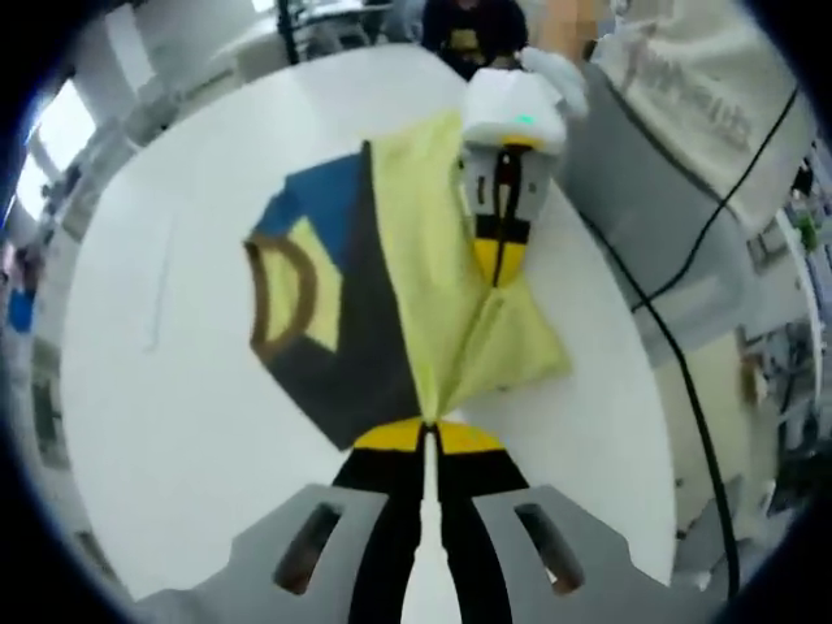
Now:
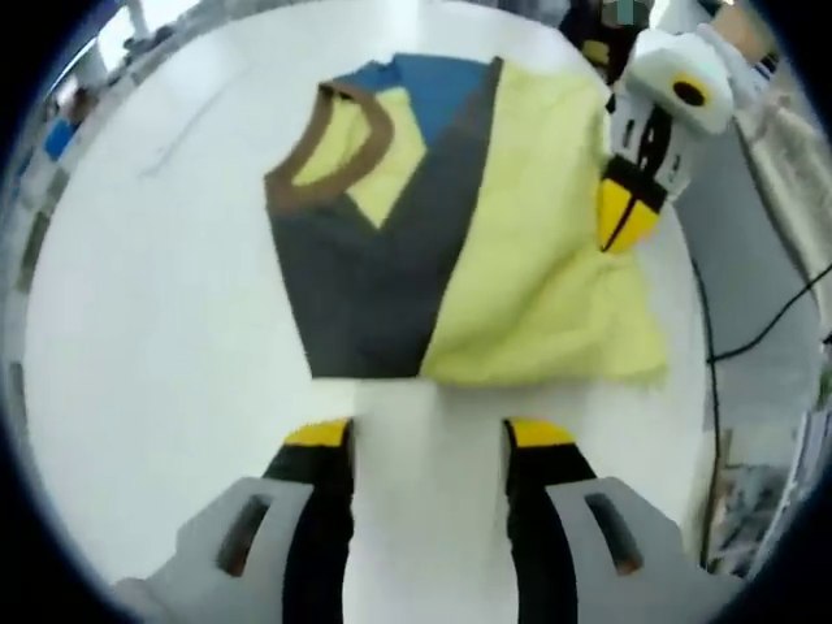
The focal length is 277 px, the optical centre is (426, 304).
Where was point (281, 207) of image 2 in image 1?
[270, 361]
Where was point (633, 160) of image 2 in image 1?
[491, 212]
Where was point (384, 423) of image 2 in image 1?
hidden
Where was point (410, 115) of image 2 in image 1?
[318, 243]
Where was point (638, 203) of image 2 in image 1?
[507, 244]
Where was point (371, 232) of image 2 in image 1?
[333, 358]
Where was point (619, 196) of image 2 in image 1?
[489, 247]
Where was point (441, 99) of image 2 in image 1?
[335, 215]
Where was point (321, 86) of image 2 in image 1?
[246, 244]
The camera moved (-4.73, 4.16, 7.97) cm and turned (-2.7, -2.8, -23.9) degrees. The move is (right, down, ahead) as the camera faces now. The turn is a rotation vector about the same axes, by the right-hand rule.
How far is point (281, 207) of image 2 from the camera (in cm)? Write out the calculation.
Match in image 1: (270, 361)
Lens distortion: too large to triangulate
Estimated depth: about 13.9 cm
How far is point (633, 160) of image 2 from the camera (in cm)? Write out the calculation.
Match in image 1: (491, 212)
Lens distortion: too large to triangulate
Estimated depth: about 13.0 cm
